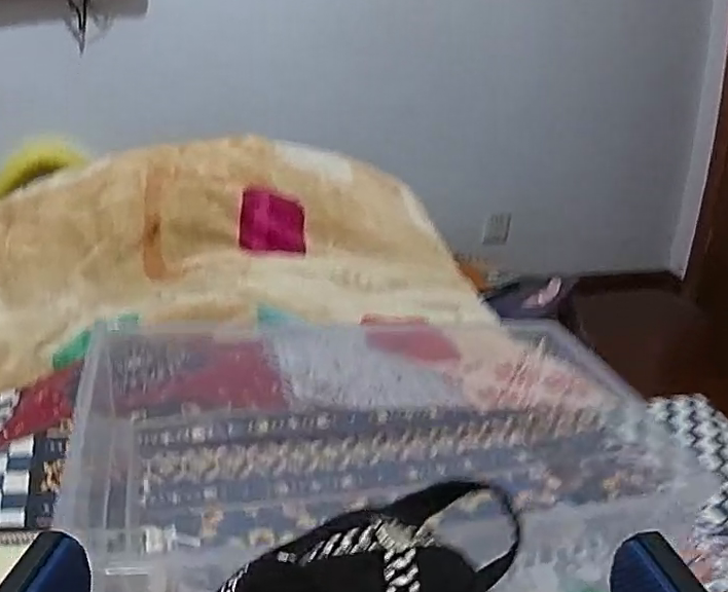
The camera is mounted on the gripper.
1. Camera-to-pixel (335, 20) range?
a) 1.5 m
b) 2.2 m
a
2. distance camera pixel (666, 67)
a) 0.2 m
b) 0.9 m
c) 0.4 m
d) 1.9 m
d
3. distance from camera to pixel (419, 410)?
a) 0.4 m
b) 0.2 m
c) 0.8 m
a
4. I'd like the distance from the camera to pixel (48, 103).
a) 0.7 m
b) 2.7 m
c) 1.3 m
c
5. How far back from the lens is pixel (324, 19)?
a) 1.5 m
b) 1.0 m
a
6. Work out how far pixel (456, 332) is from the camera's viewpoint.
a) 0.6 m
b) 1.1 m
c) 0.3 m
d) 0.2 m
c
7. What's the z-distance of pixel (420, 80) from the camera?
a) 3.4 m
b) 6.9 m
c) 1.7 m
d) 0.8 m
c
